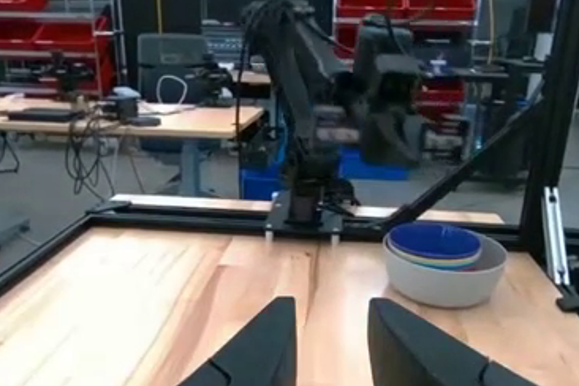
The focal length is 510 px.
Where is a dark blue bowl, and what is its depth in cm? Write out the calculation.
Location: (438, 241)
Edge pixels: (389, 240), (480, 240)
Apparent size = 480 - 389 = 91 px
Actual size ≈ 12.0 cm
Depth = focal length * actual size / apparent size = 510 * 12.0 / 91 = 67.3 cm
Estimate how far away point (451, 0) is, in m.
4.25
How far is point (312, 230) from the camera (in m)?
0.86
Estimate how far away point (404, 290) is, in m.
0.69
